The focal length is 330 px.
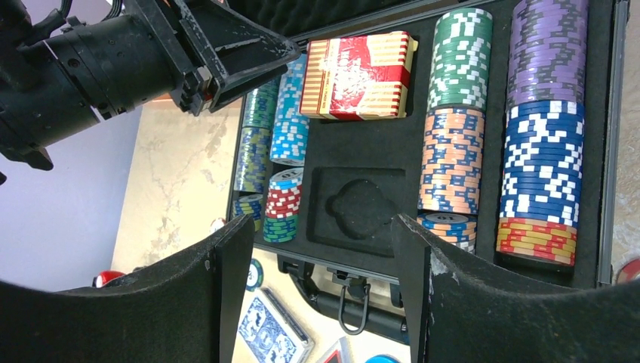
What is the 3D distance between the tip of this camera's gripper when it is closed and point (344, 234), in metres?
0.140

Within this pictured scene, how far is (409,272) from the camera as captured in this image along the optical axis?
119 mm

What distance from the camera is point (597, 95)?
0.182 m

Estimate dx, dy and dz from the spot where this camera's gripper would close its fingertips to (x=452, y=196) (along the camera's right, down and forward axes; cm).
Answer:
(8.1, -0.9, 5.7)

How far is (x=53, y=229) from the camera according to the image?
2.038ft

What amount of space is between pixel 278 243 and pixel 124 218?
0.499 metres

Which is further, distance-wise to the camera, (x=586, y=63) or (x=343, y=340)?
(x=343, y=340)

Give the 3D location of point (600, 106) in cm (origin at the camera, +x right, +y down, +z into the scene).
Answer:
(15.3, -4.5, 18.0)

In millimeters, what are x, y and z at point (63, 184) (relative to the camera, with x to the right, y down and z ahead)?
(-506, -4, 622)

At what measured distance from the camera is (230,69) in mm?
235

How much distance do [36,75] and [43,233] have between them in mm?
581

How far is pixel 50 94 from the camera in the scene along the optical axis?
0.191 meters

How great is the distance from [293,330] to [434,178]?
0.737 ft

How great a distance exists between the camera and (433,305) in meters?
0.093

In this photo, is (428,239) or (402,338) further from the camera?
(402,338)

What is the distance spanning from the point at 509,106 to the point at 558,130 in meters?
0.032

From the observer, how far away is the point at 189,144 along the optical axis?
1.765ft

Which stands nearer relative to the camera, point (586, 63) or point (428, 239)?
point (428, 239)

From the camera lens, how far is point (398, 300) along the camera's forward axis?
0.783ft

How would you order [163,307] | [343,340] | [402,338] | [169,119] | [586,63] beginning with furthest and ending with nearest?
[169,119] → [343,340] → [402,338] → [586,63] → [163,307]

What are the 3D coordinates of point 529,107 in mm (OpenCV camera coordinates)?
(117, -46, 187)

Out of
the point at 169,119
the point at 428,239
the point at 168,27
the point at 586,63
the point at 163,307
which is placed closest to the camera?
the point at 163,307

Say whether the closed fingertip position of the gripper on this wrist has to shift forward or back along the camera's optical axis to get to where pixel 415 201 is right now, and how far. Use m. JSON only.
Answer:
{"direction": "forward", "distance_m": 0.087}

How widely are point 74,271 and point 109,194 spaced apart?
0.166 m

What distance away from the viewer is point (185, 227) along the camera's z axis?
1.693ft

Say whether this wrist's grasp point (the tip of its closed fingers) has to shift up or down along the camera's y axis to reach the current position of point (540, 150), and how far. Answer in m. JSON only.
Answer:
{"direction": "up", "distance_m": 0.035}

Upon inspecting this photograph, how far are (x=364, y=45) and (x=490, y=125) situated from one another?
0.122 meters
